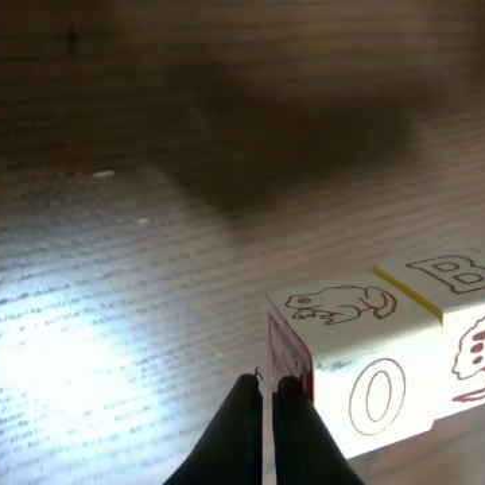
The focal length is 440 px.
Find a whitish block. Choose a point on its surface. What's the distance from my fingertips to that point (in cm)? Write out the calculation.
Where the fingertips would meet: pixel (264, 398), depth ≈ 9.5 cm
Whitish block: pixel (360, 334), depth ≈ 8.6 cm
Forward = object depth − fingertip depth = 8.6 − 9.5 = -0.9 cm
Right of the fingertips ≈ 1.9 cm
Down from the fingertips ≈ -1.6 cm
Distance = √(forward² + right² + down²) = √((-0.9)² + 1.9² + (-1.6)²) = 2.6 cm
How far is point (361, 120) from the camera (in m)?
0.159
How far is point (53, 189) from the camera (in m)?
0.117
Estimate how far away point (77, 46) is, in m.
0.110
